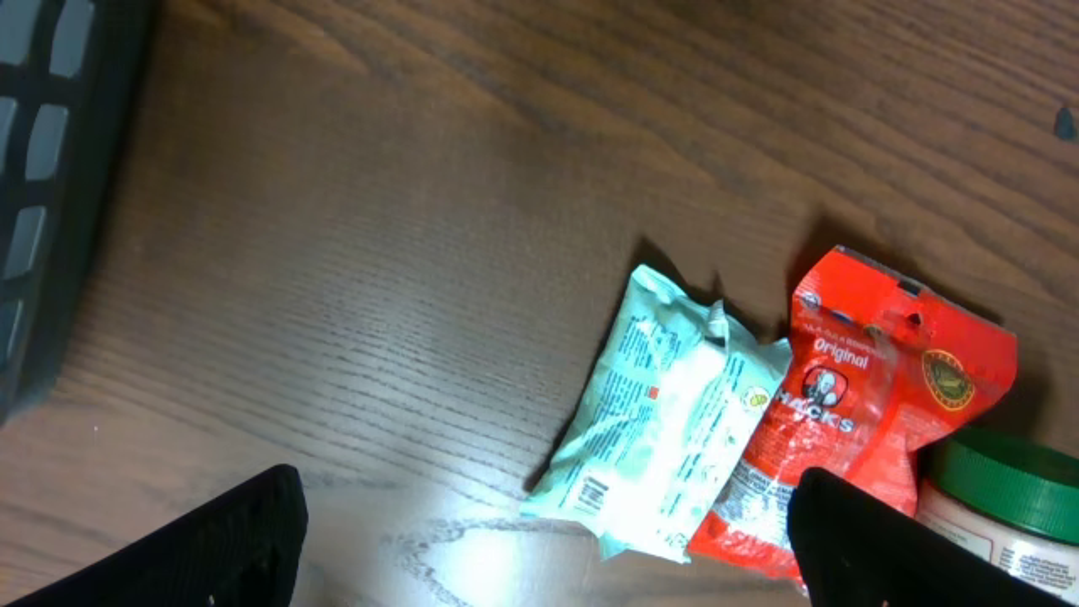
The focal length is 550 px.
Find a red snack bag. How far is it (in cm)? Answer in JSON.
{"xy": [904, 363], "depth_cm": 23.7}
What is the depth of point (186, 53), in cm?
22.9
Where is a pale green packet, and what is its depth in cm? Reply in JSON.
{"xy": [687, 378], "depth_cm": 23.7}
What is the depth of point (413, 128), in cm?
23.9
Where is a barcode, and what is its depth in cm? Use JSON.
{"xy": [594, 491], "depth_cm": 25.1}
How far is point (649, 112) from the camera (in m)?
0.24
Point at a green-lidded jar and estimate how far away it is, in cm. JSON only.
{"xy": [998, 498], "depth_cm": 22.8}
